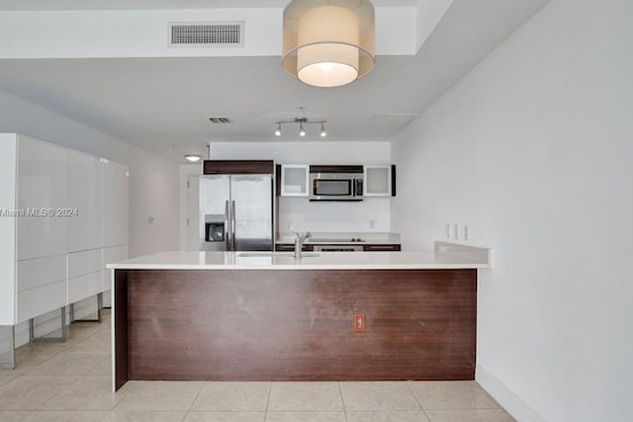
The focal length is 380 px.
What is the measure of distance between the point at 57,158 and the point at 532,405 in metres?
4.04

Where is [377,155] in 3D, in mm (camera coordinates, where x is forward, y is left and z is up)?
(5734, -900, 823)

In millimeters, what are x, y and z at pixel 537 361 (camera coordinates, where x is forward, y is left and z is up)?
(2131, -1196, -820)

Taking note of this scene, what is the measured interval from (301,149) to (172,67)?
3011 mm

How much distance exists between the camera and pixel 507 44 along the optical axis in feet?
8.05

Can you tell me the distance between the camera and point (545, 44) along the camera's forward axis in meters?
2.08

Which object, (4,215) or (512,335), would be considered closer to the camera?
(512,335)

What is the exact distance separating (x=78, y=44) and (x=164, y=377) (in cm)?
242

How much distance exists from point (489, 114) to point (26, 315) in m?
3.84

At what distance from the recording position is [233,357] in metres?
2.79

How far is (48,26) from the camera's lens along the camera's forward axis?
2549 millimetres

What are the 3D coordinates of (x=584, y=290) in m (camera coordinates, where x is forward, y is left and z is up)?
(1.79, -1.21, -0.36)

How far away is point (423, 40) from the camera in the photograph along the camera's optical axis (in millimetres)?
2477

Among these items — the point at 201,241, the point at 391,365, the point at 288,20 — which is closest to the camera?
the point at 288,20

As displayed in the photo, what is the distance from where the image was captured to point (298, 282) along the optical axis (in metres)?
2.82

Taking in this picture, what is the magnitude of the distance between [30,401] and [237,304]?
1.46 m

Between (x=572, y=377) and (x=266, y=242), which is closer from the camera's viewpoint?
(x=572, y=377)

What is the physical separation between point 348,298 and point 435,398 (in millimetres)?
853

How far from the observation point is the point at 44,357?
128 inches

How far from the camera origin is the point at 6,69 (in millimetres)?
2778

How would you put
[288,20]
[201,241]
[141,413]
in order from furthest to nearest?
[201,241]
[141,413]
[288,20]

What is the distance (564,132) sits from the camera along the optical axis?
6.30 feet
